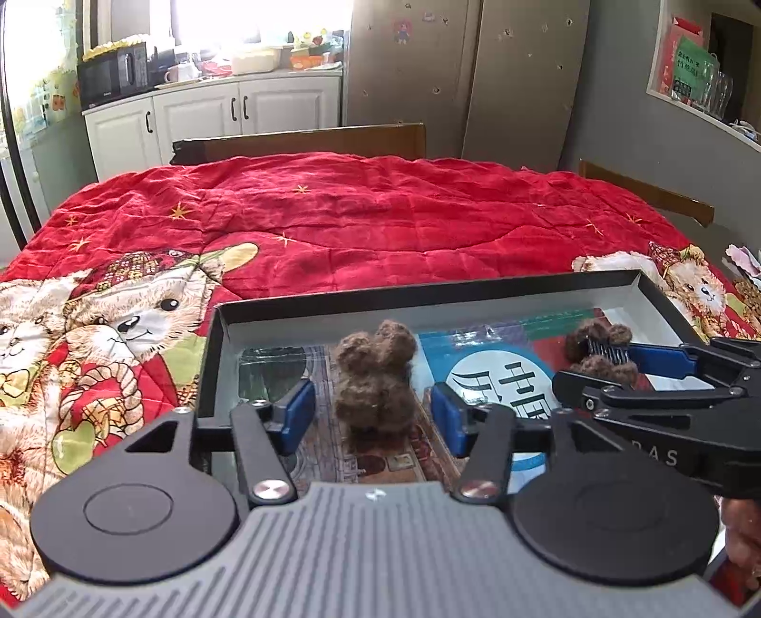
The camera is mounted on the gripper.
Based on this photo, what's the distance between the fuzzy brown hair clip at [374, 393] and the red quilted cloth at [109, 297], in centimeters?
23.6 cm
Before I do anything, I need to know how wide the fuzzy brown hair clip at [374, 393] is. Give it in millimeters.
27 mm
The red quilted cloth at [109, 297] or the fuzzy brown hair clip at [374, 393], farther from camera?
the red quilted cloth
